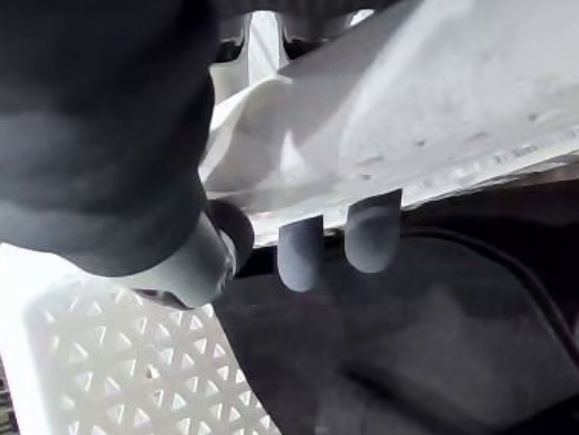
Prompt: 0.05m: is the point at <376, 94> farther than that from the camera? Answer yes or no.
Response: yes

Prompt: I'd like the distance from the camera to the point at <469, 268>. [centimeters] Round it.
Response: Roughly 20cm from the viewpoint.

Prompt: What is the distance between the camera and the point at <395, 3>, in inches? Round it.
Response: The camera is 3in from the point at <395, 3>.

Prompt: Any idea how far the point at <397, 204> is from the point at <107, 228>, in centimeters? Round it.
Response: My estimate is 9cm.

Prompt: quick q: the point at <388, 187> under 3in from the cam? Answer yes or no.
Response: no

